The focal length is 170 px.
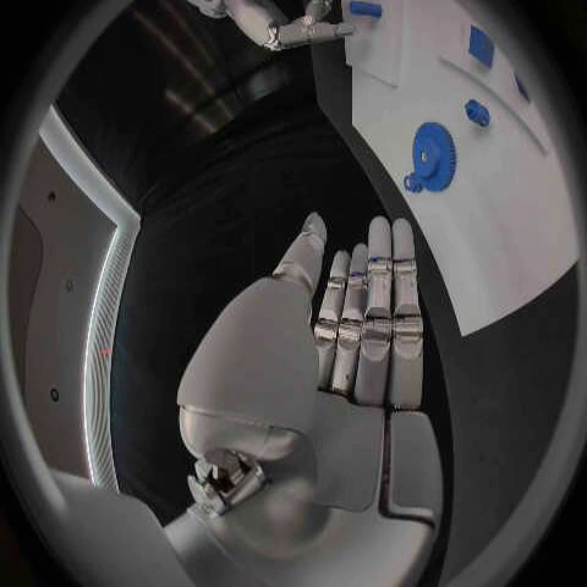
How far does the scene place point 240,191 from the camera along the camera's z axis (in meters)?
0.859

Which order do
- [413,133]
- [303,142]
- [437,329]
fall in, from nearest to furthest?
[413,133]
[437,329]
[303,142]

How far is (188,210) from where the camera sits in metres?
0.959

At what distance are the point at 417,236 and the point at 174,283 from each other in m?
1.130

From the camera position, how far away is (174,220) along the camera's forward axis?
0.984m

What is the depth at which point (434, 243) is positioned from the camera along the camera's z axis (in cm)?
15.8

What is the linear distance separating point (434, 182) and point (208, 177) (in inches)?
50.55

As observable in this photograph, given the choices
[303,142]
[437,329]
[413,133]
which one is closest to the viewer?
[413,133]

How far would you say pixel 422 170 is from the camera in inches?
4.82

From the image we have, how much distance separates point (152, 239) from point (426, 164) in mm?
1607

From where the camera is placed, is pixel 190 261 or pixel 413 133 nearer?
pixel 413 133

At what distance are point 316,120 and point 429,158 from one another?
1.103 metres

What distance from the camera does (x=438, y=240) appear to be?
0.150 metres

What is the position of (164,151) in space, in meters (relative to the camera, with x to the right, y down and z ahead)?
(-0.981, -0.859, 0.825)

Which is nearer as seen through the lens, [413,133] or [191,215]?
[413,133]

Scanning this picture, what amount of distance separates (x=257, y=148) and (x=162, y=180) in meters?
0.890

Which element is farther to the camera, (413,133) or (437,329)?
(437,329)

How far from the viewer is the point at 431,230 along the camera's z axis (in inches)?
6.29

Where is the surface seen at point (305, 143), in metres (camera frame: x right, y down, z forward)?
(0.052, -0.714, 0.828)

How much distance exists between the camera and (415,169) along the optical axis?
133 millimetres

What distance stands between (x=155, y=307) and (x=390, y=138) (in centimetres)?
128.0

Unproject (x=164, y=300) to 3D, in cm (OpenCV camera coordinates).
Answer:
(-81.9, 2.5, 84.5)

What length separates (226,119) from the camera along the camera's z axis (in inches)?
31.96
